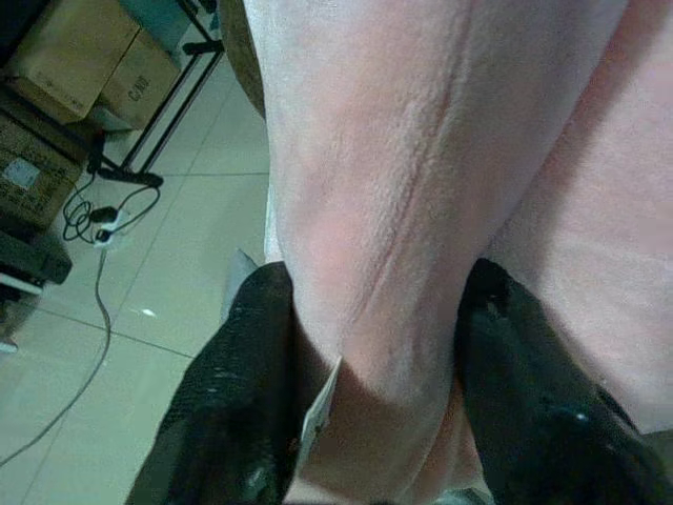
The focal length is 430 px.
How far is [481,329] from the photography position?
0.071 metres

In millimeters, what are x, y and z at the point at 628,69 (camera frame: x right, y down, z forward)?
(49, -31, 73)

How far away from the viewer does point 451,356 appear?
78 millimetres

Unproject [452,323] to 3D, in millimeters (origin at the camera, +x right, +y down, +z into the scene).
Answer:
(20, 13, 75)

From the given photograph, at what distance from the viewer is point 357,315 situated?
2.69 inches

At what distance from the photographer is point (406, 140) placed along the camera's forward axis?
2.36 inches

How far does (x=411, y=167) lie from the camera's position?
0.199ft

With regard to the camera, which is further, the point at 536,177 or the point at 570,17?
the point at 536,177

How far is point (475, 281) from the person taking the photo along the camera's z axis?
0.081 m

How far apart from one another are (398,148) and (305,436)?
0.044 meters

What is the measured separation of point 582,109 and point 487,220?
2.8 centimetres

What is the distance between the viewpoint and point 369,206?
63mm

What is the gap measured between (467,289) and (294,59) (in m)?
0.050

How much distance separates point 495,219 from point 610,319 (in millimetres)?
38

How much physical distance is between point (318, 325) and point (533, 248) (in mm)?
53

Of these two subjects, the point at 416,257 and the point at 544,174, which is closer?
the point at 416,257

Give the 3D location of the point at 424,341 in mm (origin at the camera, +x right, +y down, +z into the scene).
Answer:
(14, 15, 72)

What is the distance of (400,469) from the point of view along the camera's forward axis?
87 millimetres

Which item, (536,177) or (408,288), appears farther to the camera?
(536,177)

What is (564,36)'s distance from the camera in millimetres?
64

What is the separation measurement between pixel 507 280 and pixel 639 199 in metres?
0.030
